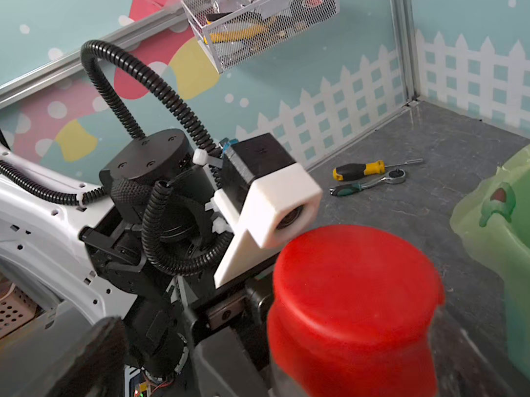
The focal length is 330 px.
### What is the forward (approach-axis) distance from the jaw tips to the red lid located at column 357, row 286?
Approximately 0.024 meters.

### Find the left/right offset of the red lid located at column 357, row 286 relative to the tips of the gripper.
Right: 0.031 meters.

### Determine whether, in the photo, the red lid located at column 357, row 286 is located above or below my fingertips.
Above.

